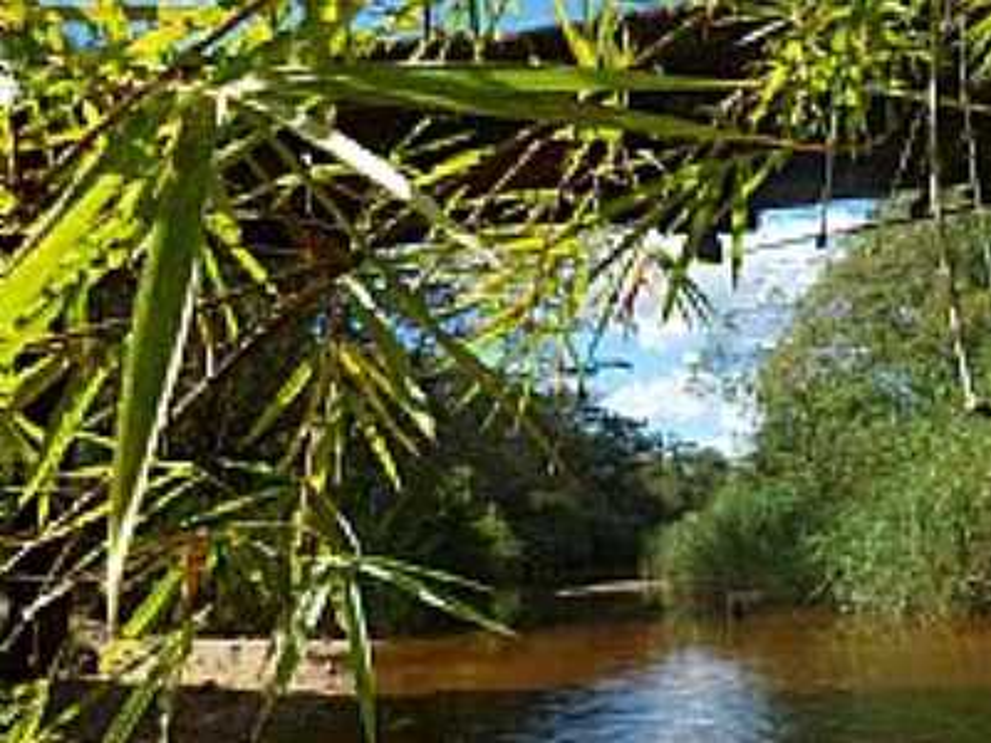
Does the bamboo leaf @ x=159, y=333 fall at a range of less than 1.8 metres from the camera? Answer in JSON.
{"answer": true}

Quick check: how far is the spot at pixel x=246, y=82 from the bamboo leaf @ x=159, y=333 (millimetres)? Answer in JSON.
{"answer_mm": 79}

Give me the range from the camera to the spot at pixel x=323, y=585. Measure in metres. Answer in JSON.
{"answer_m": 0.919}

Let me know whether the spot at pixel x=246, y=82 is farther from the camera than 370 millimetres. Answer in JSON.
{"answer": true}

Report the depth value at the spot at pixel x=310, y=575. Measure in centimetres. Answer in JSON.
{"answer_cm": 92.0}

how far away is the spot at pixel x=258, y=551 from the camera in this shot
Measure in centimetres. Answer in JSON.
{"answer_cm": 92.2}

